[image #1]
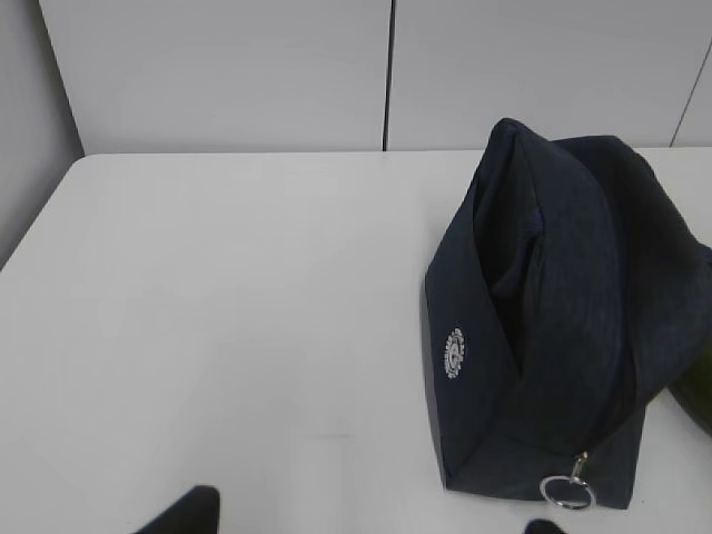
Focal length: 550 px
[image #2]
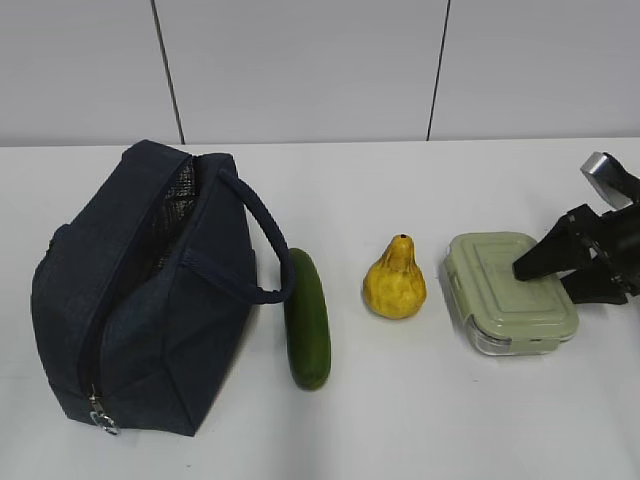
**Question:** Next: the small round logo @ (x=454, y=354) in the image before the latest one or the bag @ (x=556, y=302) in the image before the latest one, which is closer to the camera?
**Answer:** The bag.

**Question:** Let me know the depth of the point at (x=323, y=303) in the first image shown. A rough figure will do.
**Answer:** Approximately 52 cm.

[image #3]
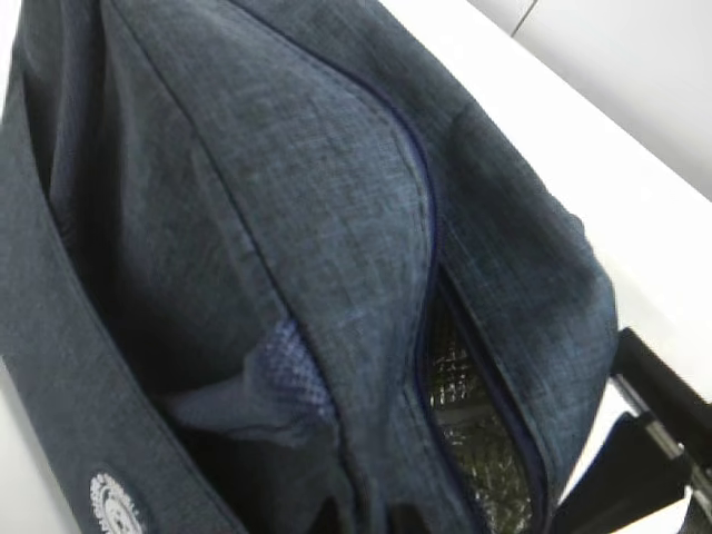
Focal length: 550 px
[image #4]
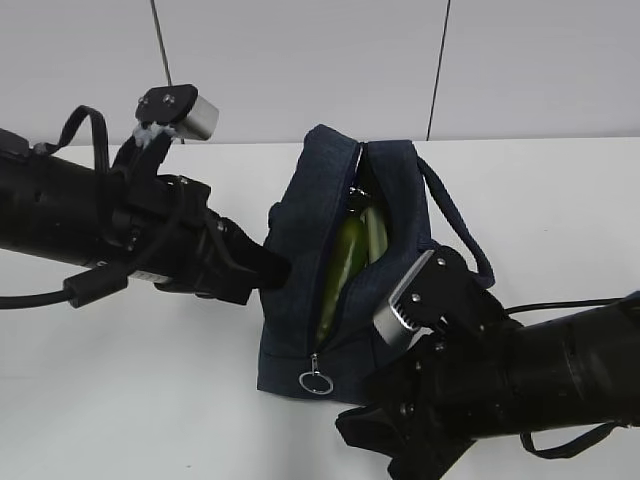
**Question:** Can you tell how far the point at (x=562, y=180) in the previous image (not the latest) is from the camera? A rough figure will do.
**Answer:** Approximately 51 cm.

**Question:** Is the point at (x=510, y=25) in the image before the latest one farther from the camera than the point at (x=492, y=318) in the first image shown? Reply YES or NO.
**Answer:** YES.

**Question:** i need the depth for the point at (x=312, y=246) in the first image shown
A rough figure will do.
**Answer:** Approximately 58 cm.

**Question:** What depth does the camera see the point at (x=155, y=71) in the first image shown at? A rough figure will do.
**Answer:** Approximately 66 cm.

